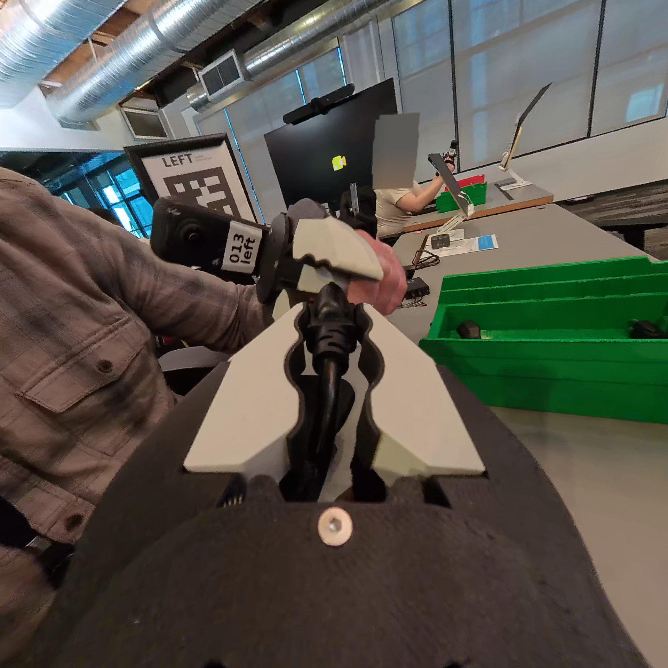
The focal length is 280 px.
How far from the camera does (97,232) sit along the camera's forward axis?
318mm

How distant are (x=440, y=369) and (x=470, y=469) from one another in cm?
3.5

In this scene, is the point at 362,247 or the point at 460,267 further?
the point at 460,267

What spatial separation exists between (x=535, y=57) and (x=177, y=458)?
5469 mm

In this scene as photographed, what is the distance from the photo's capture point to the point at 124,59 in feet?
9.955

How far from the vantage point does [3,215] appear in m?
0.257

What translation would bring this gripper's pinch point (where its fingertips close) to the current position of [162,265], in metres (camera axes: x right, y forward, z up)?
(-0.229, 0.220, 0.077)

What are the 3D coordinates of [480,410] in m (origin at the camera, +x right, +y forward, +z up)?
(0.041, 0.078, -0.021)

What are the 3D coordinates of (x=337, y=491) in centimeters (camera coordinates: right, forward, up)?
(0.4, 29.8, -16.7)

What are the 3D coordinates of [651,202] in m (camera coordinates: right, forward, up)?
(3.516, 3.101, 1.457)

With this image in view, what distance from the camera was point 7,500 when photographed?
0.232 m

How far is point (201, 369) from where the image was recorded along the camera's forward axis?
0.574 meters

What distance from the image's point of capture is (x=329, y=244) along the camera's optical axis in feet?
0.485

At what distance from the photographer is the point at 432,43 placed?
370.3 cm

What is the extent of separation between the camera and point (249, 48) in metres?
3.995

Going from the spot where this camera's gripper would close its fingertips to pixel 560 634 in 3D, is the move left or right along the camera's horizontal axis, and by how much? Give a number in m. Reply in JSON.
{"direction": "right", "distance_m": 0.031}

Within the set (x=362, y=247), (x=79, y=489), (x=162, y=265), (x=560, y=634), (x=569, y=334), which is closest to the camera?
(x=560, y=634)

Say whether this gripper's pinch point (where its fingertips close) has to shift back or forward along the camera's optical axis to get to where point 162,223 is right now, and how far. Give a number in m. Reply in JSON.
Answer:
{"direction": "forward", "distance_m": 0.035}

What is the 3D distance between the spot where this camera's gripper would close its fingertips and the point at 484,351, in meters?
0.217

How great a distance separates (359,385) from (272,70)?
5.635 meters

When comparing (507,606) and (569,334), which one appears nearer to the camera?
(507,606)

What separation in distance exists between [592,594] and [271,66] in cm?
540.8

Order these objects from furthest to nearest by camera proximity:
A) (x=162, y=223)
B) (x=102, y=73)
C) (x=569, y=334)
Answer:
(x=102, y=73), (x=569, y=334), (x=162, y=223)

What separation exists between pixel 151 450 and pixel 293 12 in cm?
562.5

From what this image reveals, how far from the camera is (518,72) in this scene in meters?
3.582

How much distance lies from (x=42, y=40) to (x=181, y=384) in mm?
3993
